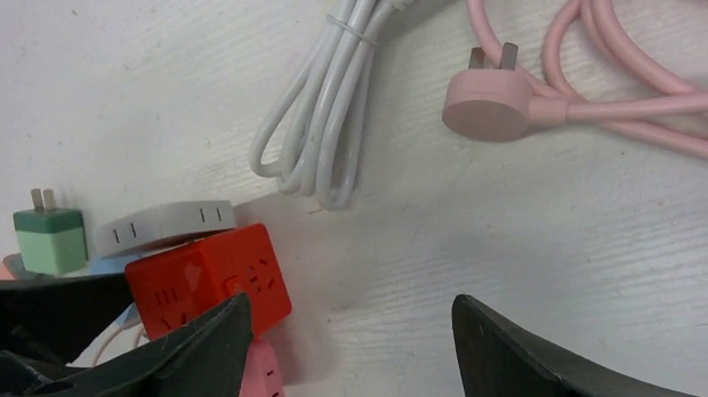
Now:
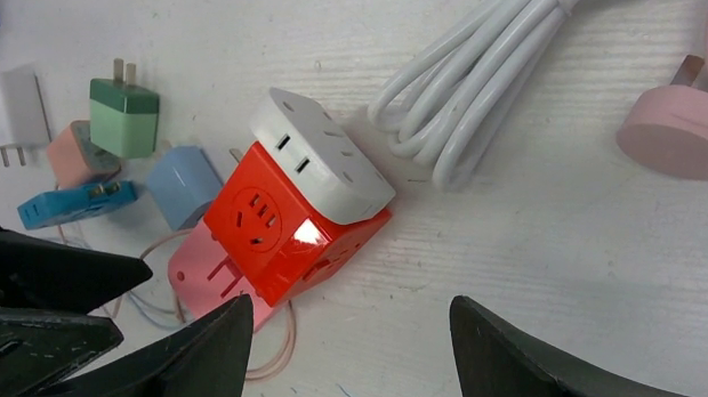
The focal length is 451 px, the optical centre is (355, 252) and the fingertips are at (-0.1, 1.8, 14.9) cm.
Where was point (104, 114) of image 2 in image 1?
[32, 240]
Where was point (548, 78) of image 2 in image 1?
[386, 95]
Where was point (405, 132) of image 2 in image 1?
[285, 171]
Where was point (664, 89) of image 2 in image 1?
[458, 75]
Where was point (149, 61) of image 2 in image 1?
[64, 183]
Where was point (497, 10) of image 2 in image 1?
[318, 57]
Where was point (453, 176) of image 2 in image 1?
[337, 195]
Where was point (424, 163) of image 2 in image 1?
[308, 191]
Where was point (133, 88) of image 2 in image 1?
[54, 210]
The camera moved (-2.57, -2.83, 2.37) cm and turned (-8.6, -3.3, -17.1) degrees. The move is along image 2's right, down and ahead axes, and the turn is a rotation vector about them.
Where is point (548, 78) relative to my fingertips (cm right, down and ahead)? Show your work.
Same point in image 1: (386, 95)
Lens distortion: small
Without the rotation = (386, 95) rotated by (8.6, 3.3, 17.1) degrees = (474, 35)
Shift in x = 474 - 548 = -74 px
Pixels from centre = 474 - 355 = 119 px
Depth = (focal length * move right - pixels from centre * move ahead) / shift = (451 * (-2.57) - 119 * 2.37) / (-74) = (-1159.07 - 282.03) / (-74) = -1441.1 / (-74) = 19.5 cm
Right of the camera: about 8.5 cm
Down from the camera: about -7.6 cm
Offset = (right, down, depth) - fingertips = (8.5, -7.6, 19.5) - (-0.1, 1.8, 14.9) = (8.6, -9.4, 4.6) cm
Would closing now pinch that exact spot? no
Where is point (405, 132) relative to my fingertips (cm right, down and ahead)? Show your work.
Same point in image 1: (285, 171)
Lens distortion: small
Without the rotation = (285, 171) rotated by (8.6, 3.3, 17.1) degrees = (347, 86)
Shift in x = 347 - 405 = -58 px
Pixels from centre = 347 - 355 = -8 px
Depth = (focal length * move right - pixels from centre * move ahead) / shift = (451 * (-2.57) - (-8) * 2.37) / (-58) = (-1159.07 - (-18.96)) / (-58) = -1140.11 / (-58) = 19.7 cm
Right of the camera = (x - centre x) * depth / focal length = (405 - 355) * 19.7 / 451 = 2.2 cm
Down from the camera = (y - centre y) * depth / focal length = (132 - 252) * 19.7 / 451 = -5.2 cm
Offset = (right, down, depth) - fingertips = (2.2, -5.2, 19.7) - (-0.1, 1.8, 14.9) = (2.3, -7.0, 4.8) cm
Would closing now pinch that exact spot? no
